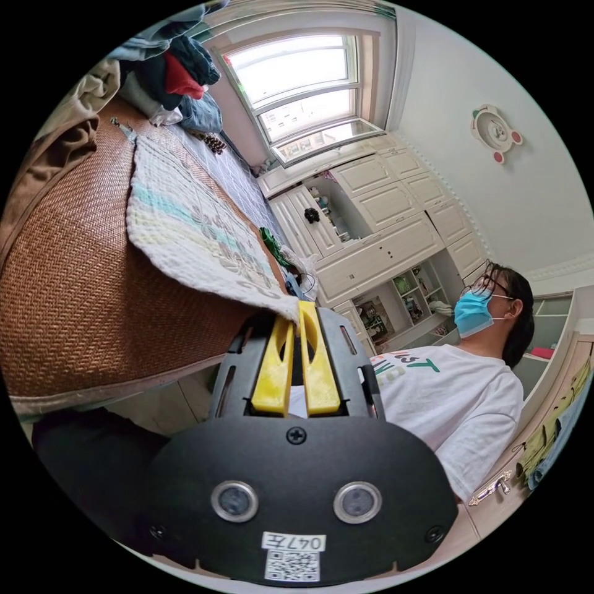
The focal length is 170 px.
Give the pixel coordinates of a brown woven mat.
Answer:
[80,297]

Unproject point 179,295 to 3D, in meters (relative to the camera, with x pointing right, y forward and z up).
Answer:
(-0.229, 0.288, 0.012)

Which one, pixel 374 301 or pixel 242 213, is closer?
pixel 242 213

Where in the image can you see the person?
(458, 383)

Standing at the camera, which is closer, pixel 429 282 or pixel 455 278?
pixel 455 278

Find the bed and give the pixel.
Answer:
[80, 247]

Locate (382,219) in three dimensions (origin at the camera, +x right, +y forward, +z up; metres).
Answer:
(1.372, 2.516, 1.363)

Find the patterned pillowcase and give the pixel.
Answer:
(185, 228)

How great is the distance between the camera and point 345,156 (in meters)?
2.581

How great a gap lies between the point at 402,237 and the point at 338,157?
194.7cm

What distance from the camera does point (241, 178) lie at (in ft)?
6.351

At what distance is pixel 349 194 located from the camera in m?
2.609

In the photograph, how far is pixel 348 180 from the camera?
8.612 feet

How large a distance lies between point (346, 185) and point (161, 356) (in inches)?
133.67

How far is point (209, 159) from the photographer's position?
896 millimetres

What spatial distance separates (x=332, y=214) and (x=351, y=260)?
1.289 m

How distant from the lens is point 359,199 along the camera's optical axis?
2581 mm

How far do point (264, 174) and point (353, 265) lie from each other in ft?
8.232

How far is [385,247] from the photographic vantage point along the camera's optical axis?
2.502 m

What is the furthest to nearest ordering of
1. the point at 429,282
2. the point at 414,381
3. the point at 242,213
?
the point at 429,282
the point at 242,213
the point at 414,381

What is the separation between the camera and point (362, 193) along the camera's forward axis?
2.581m
